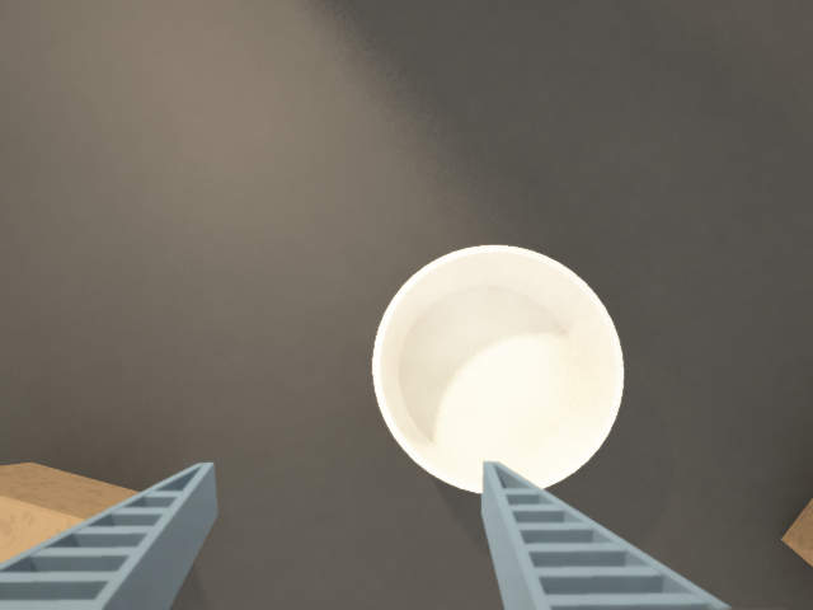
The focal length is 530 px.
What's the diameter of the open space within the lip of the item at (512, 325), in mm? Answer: 70
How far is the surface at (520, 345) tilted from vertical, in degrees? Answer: 90
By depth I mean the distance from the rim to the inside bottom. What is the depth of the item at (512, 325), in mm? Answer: 28
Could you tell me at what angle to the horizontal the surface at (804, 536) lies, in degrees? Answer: 90
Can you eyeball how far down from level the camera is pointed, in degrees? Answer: 78
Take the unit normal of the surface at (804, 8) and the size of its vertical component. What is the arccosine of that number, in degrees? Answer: 0
